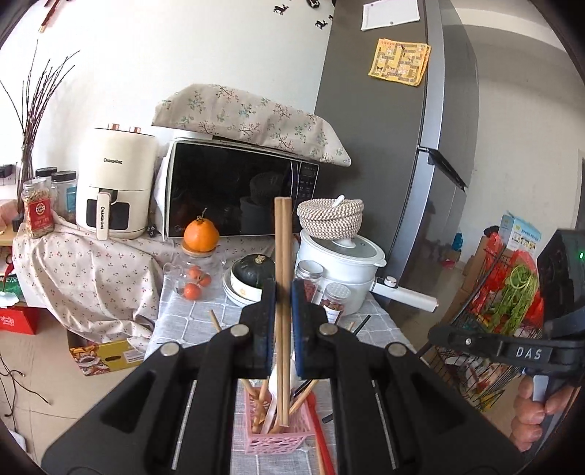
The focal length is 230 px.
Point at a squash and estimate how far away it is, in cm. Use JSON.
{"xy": [252, 269], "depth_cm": 52.8}
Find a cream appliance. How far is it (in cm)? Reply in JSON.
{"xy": [116, 167], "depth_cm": 43.0}
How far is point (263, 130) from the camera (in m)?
0.542
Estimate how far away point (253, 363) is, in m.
0.066
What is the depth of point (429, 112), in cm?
53.1
